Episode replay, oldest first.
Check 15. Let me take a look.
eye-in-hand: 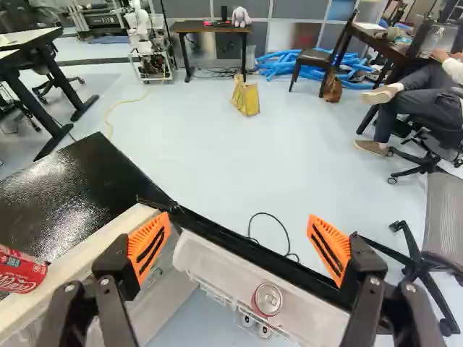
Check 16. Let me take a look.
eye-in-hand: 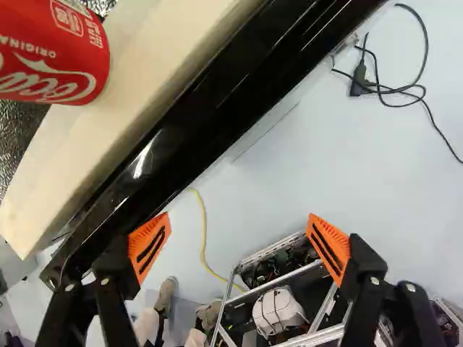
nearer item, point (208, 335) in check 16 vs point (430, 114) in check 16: Point (430, 114) in check 16.
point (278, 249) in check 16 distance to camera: 0.93 m.
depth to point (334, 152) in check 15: 1.70 m.
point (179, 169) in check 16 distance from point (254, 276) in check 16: 0.95 m.
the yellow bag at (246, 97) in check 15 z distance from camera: 1.94 m.
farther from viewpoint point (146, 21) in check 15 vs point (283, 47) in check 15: Point (283, 47) in check 15.
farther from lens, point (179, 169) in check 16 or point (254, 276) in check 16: Point (254, 276) in check 16.
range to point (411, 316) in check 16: 0.08 m.
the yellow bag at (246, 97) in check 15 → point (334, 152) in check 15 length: 1.11 m.
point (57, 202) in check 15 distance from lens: 0.39 m.
